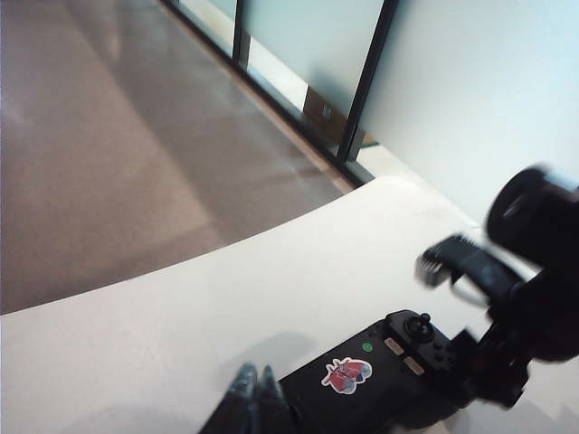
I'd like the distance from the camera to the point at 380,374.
0.38 m
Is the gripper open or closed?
The gripper looks nearly closed, with its dark fingertips close together.
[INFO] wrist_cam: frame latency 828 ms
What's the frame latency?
The frame latency is 828 ms.
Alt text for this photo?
A black device with a joystick and a red sticker sits on a white table near a glass partition.
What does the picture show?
It shows a white surface with black equipment on it, above a brownish floor and beside frosted panels in dark frames.
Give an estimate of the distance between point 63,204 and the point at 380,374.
1.45 m
